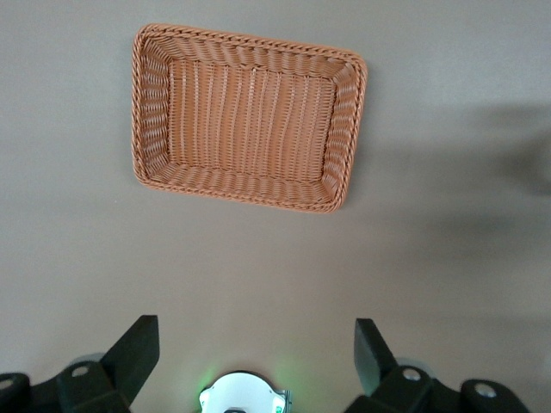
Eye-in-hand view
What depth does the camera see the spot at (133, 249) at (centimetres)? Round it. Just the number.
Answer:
64
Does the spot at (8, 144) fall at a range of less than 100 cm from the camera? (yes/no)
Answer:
Yes
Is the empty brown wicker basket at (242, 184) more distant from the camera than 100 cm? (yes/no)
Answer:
No
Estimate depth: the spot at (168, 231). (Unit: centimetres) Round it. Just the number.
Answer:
63
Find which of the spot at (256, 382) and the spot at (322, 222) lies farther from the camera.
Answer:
spot at (256, 382)
